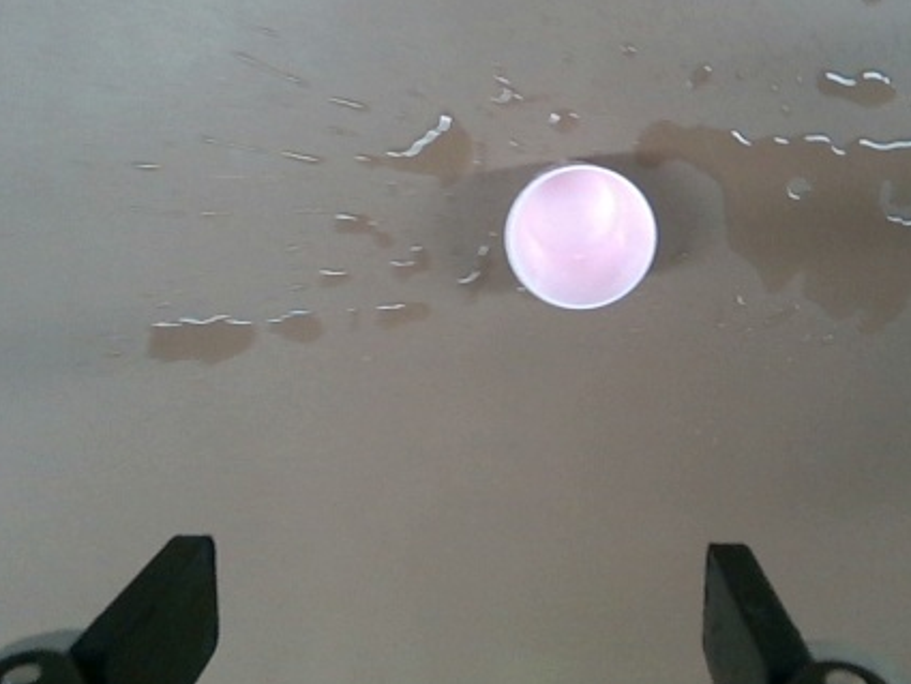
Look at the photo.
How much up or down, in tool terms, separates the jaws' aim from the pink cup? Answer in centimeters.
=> 6.3 up
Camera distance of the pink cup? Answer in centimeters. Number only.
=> 48.5
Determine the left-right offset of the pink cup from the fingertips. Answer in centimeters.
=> 4.9 to the right
